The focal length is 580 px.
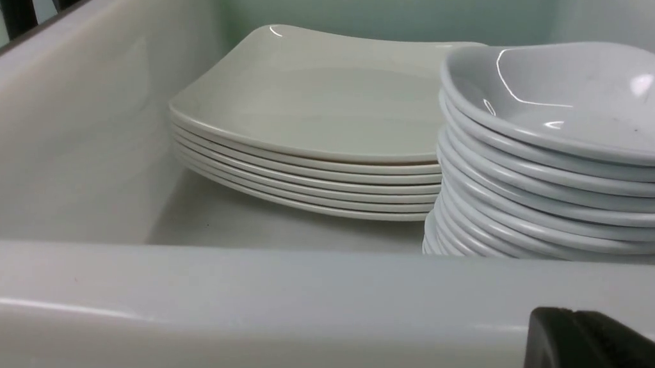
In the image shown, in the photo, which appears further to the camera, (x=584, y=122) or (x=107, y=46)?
(x=107, y=46)

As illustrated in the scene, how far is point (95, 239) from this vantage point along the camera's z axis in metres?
0.344

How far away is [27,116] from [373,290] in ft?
0.716

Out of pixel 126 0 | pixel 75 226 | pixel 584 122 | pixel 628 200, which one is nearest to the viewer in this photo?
pixel 628 200

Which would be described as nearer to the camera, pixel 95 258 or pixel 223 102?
pixel 95 258

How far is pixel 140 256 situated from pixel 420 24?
0.479m

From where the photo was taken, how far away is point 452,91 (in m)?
0.244

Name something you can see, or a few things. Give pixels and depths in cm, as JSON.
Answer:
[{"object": "dishes", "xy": [595, 105], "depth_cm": 27.5}]

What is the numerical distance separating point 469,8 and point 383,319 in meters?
0.492

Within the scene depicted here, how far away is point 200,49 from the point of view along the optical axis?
512 millimetres

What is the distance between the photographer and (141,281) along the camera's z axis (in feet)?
0.483

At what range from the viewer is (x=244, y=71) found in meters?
0.485

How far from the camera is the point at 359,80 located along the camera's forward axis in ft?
1.662

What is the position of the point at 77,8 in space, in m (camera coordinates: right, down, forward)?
(-0.150, -0.106, 0.361)

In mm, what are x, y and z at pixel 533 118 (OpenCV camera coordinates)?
(97, -31, 269)

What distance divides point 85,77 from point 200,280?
228 millimetres

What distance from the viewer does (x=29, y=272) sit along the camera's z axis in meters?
0.151

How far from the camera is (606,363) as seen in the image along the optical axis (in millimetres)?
90
